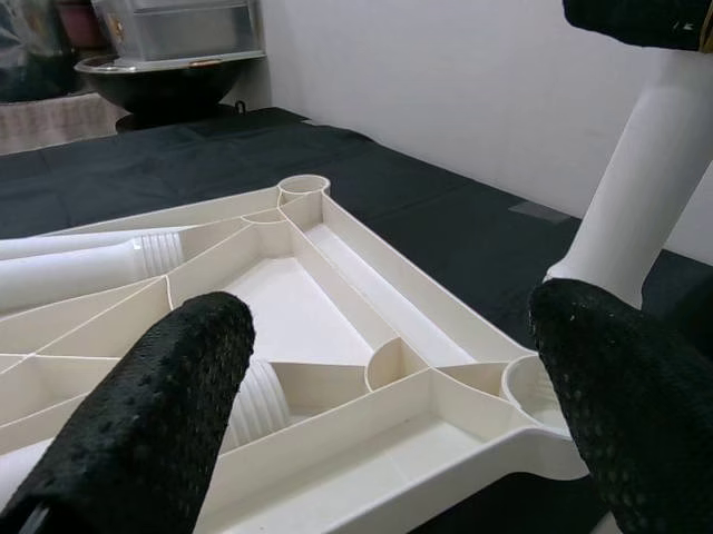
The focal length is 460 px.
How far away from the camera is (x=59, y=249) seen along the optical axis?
321mm

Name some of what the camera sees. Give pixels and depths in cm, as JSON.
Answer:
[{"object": "grey bin", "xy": [183, 28], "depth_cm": 81.4}]

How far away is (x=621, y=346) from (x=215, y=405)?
0.224 ft

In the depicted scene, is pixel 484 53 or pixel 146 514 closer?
pixel 146 514

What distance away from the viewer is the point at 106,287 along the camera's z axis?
1.013 ft

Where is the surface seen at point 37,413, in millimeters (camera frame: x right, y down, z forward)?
(-146, 67, 206)

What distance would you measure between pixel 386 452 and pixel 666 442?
0.520 feet

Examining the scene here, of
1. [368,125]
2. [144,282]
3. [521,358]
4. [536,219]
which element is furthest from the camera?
[368,125]

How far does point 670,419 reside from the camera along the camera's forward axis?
63mm

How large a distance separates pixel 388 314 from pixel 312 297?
0.062 m

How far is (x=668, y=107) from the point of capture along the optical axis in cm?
20.3

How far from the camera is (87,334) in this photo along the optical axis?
268 mm

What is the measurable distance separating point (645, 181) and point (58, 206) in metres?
0.542

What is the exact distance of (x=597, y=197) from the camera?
0.239 m

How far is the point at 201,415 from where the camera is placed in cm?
7.4

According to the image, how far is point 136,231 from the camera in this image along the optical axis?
0.350 m

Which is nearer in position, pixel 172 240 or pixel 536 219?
pixel 172 240

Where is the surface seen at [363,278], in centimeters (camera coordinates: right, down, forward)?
(0.2, 1.0, 35.2)
